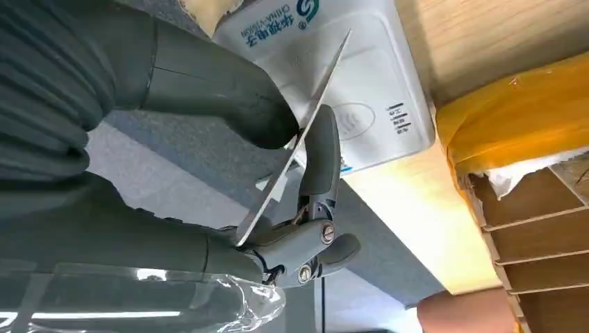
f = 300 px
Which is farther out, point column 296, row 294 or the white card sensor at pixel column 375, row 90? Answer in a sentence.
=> In this photo, of point column 296, row 294 and the white card sensor at pixel column 375, row 90, the more distant one is point column 296, row 294.
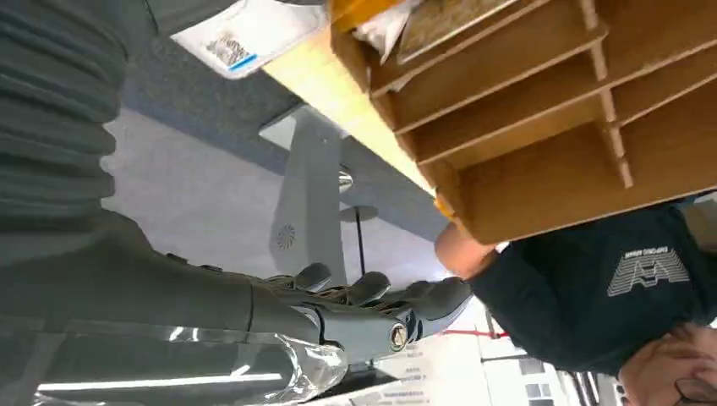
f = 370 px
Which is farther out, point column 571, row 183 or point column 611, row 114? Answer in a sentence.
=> In this photo, of point column 571, row 183 and point column 611, row 114, the more distant one is point column 571, row 183.
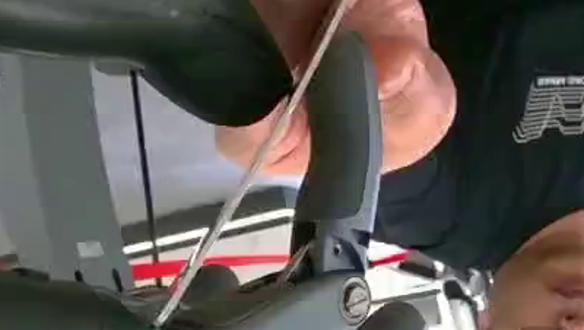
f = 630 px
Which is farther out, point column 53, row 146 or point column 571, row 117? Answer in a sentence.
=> In this photo, of point column 53, row 146 and point column 571, row 117, the more distant one is point column 53, row 146.
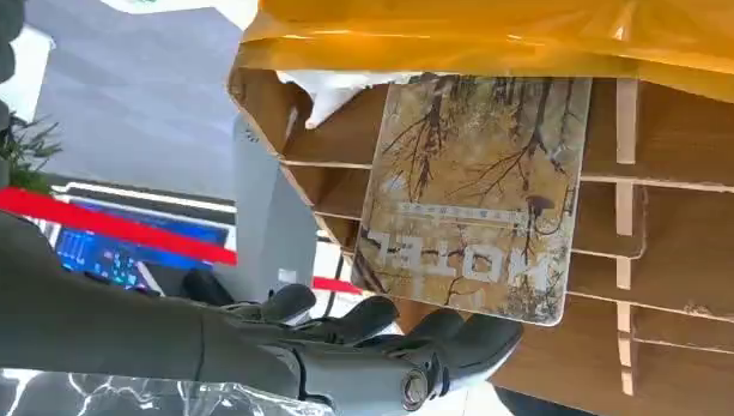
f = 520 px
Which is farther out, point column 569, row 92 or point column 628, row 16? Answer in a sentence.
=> In this photo, of point column 569, row 92 and point column 628, row 16, the more distant one is point column 569, row 92.
